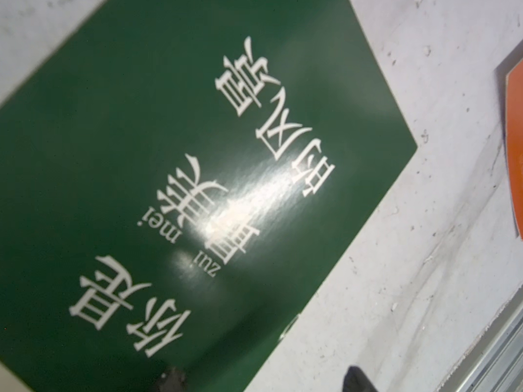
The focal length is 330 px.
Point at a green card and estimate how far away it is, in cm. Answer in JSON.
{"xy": [122, 239], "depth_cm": 8.0}
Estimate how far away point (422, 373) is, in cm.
17.3
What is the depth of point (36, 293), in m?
0.073
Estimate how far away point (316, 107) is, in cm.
9.9
